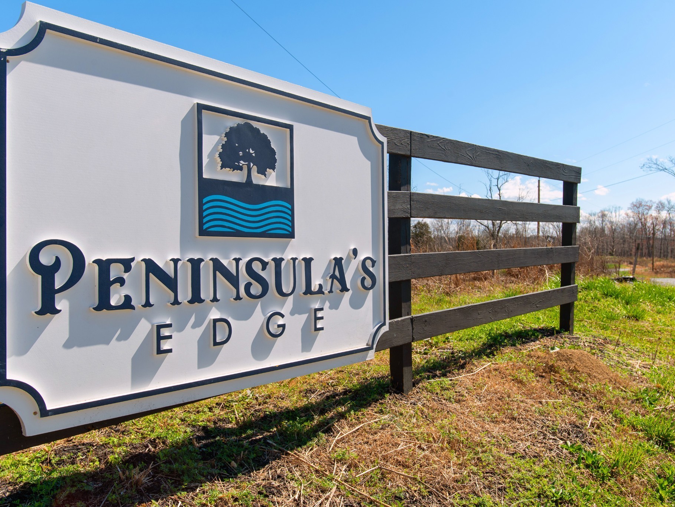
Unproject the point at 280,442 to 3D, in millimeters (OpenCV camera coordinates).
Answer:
(-354, 1168, 2585)

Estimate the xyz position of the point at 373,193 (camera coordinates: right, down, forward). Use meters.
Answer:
(0.25, -0.42, 2.89)

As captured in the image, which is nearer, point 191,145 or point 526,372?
point 191,145

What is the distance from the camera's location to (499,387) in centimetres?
354

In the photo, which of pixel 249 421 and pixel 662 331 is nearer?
pixel 249 421

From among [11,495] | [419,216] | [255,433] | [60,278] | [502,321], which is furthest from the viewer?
[502,321]

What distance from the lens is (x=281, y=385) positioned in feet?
11.3

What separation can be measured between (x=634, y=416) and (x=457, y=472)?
5.58ft

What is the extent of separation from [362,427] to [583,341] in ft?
11.1

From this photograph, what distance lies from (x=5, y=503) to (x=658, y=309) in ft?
27.3

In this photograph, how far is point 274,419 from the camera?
2.87 m

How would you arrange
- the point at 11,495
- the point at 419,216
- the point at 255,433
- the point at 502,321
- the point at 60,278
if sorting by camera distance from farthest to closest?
the point at 502,321 → the point at 419,216 → the point at 255,433 → the point at 11,495 → the point at 60,278

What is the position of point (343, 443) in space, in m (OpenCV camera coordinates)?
(0.04, 1.19, 2.63)

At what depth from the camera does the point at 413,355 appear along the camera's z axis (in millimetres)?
4382

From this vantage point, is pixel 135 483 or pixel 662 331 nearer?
pixel 135 483

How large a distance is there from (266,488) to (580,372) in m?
2.94

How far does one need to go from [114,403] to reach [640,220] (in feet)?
132

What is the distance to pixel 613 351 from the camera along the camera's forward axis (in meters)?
4.62

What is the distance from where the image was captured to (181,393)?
1.93 meters

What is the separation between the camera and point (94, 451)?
2.33 metres

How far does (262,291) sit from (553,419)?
2369mm

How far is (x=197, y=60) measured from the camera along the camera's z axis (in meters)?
2.02

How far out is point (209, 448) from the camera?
96.6 inches
